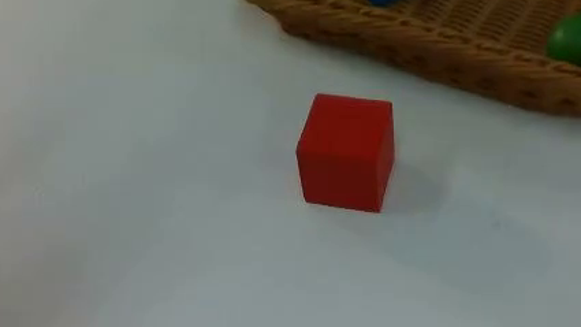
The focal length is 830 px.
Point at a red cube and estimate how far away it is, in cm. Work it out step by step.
Location: (346, 141)
Opposite edges: (338, 206), (352, 97)
Apparent size = √((352 - 338)² + (206 - 97)²) = 110 px
True size ≈ 6.5 cm
Depth = focal length × true size / apparent size = 830 × 6.5 / 110 = 49.0 cm
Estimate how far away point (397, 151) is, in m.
0.529
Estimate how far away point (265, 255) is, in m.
0.489
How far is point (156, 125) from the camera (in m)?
0.573
